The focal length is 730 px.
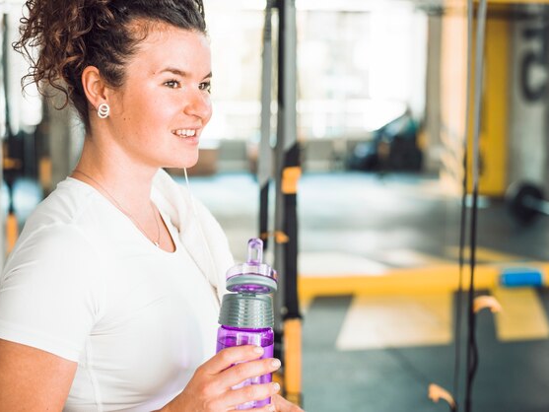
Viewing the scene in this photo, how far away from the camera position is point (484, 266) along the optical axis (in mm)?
5033

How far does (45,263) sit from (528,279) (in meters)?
3.14

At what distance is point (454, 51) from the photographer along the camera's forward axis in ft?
31.1

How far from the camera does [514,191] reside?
7.93 meters

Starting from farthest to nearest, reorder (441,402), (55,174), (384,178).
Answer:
(384,178)
(55,174)
(441,402)

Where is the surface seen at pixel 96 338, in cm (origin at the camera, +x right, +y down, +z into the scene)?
(-22, 17, 91)

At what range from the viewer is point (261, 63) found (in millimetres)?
1793

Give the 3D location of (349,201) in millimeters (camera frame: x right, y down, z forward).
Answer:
(992, -59, 9629)

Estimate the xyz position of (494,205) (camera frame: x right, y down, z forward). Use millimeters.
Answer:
(2772, -6, 9189)

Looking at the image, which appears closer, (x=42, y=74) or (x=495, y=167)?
(x=42, y=74)

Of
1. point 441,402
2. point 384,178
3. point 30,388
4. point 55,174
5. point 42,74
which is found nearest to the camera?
point 30,388

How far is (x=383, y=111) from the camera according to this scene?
15066mm

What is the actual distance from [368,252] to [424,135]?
7.26 meters

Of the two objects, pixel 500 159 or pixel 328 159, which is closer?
pixel 500 159

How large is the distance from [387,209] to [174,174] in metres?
4.15

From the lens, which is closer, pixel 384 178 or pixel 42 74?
pixel 42 74

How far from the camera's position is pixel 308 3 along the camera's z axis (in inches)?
505

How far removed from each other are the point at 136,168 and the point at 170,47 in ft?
0.58

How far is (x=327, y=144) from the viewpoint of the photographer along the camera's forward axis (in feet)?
45.6

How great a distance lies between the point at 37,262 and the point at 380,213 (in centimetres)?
793

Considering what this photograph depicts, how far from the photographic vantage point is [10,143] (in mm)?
3655

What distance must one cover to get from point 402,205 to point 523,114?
1891 millimetres

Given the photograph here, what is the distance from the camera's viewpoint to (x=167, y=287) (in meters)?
0.98
